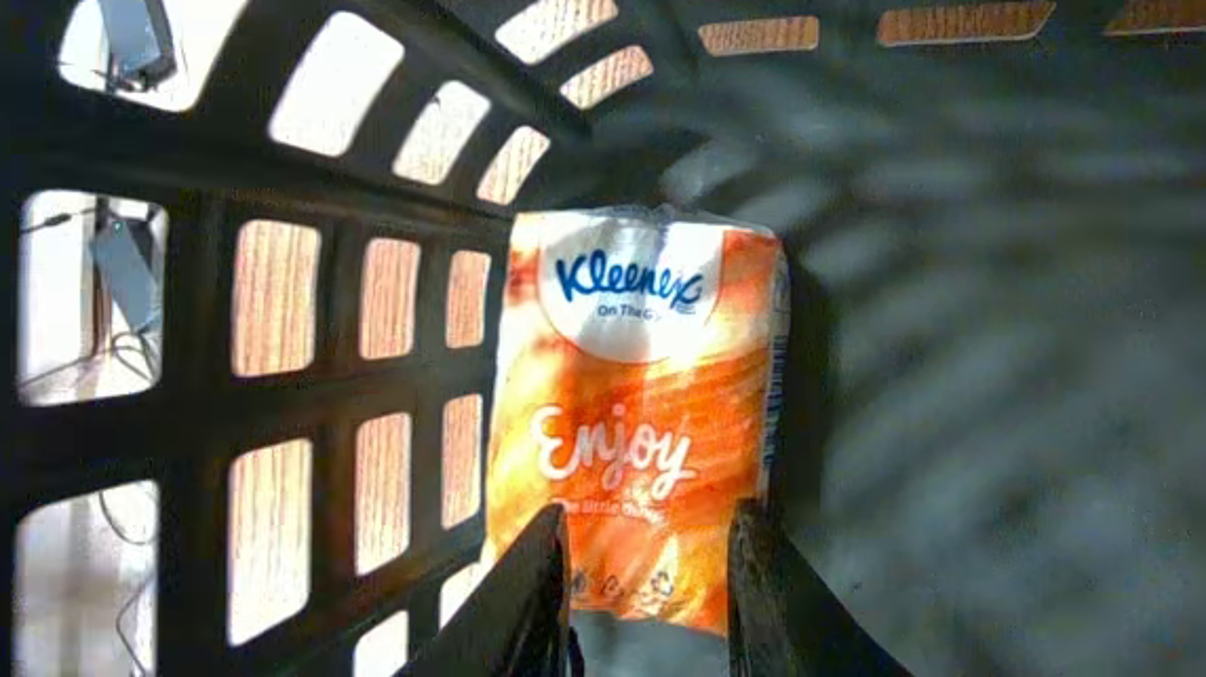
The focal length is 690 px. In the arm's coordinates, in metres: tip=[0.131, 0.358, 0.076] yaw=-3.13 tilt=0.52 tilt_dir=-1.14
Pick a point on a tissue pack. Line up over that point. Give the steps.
Tissue pack: at (642, 382)
Where the gripper would land: (679, 496)
Error right in the image ≈ -0.007 m
Error up in the image ≈ 0.019 m
Image right, in the arm's axes = (cos(yaw), sin(yaw)) = (cos(-3.13), sin(-3.13)) = (-1.000, -0.012)
Image up, in the arm's axes = (-sin(yaw), cos(yaw)) = (0.012, -1.000)
Move = error right × image right + error up × image up = -0.007 × (-1.000, -0.012) + 0.019 × (0.012, -1.000) = (0.007, -0.019) m
Goal = tip + move = (0.131, 0.358) + (0.007, -0.019) = (0.138, 0.339) m
Length of the move = √(0.007² + (-0.019)²) = 0.02025 m
Lined up to begin with (within 0.02 m)? 0.02025 ≥ 0.02, so no
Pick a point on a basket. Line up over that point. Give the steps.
Basket: at (1074, 342)
Where the gripper would land: (679, 496)
Error right in the image ≈ 0.073 m
Error up in the image ≈ 0.027 m
Image right, in the arm's axes = (cos(yaw), sin(yaw)) = (cos(-3.13), sin(-3.13)) = (-1.000, -0.012)
Image up, in the arm's axes = (-sin(yaw), cos(yaw)) = (0.012, -1.000)
Move = error right × image right + error up × image up = 0.073 × (-1.000, -0.012) + 0.027 × (0.012, -1.000) = (-0.073, -0.028) m
Goal = tip + move = (0.131, 0.358) + (-0.073, -0.028) = (0.058, 0.330) m
Length of the move = √((-0.073)² + (-0.028)²) = 0.078 m
Lined up to begin with (within 0.02 m)? 0.078 ≥ 0.02, so no
